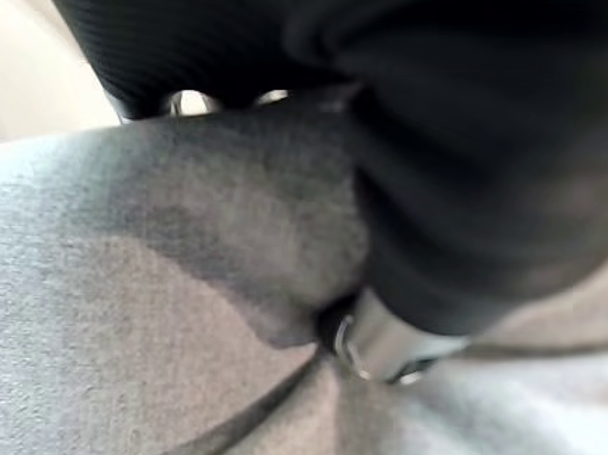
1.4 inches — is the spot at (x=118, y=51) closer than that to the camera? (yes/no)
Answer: No
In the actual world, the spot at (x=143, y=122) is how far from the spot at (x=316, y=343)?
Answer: Around 2.4 inches
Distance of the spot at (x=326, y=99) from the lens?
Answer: Around 3.7 inches
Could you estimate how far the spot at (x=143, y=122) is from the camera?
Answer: Around 3.8 inches
